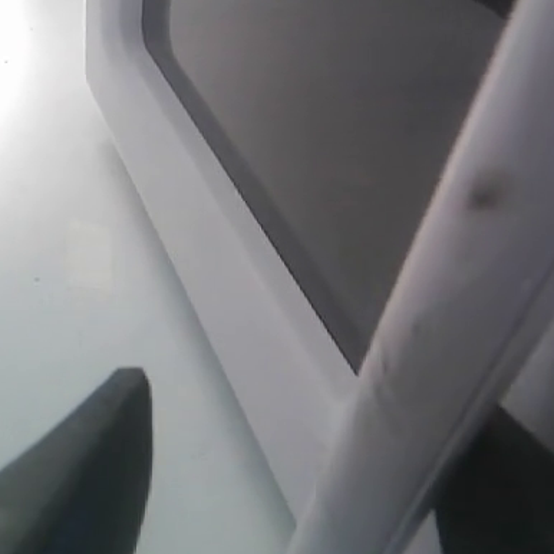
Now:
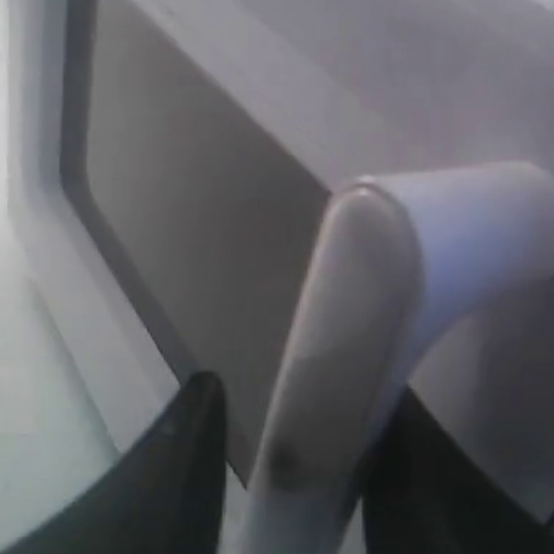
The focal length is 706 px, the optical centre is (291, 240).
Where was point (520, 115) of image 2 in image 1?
out of view
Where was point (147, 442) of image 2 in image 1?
on the gripper
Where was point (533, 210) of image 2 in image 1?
out of view
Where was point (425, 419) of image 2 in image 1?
on the gripper
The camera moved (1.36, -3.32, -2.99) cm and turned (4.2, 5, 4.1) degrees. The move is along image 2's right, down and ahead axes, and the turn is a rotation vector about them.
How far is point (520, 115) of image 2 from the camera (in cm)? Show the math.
Match in image 1: out of view, so can't triangulate
Estimated depth ≈ 10.4 cm
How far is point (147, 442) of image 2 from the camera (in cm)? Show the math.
Match in image 1: it moves with the camera, so can't triangulate
Estimated depth ≈ 9.1 cm
